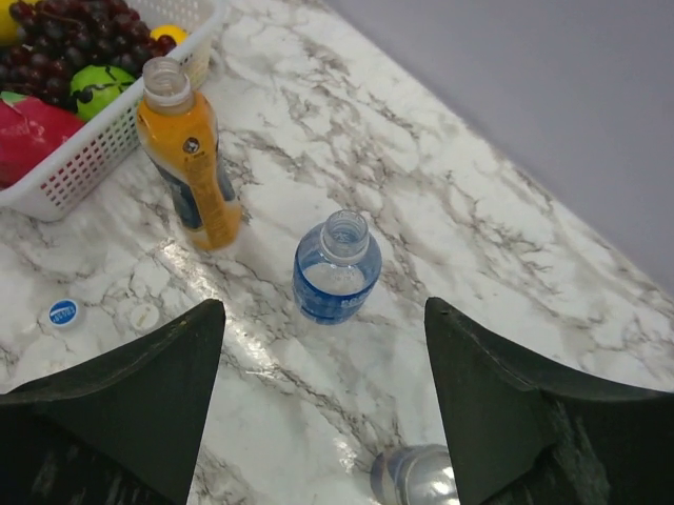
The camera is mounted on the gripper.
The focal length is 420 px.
Input: If the hand sits mid-frame, which side of it, left or right, has less room to spare because of the basket at (57, 184)?
Output: Left.
Input: If the robot turned its wrist camera as little as possible so that the basket at (57, 184) ended up dead centre, would it turn right or left?
Output: Left.
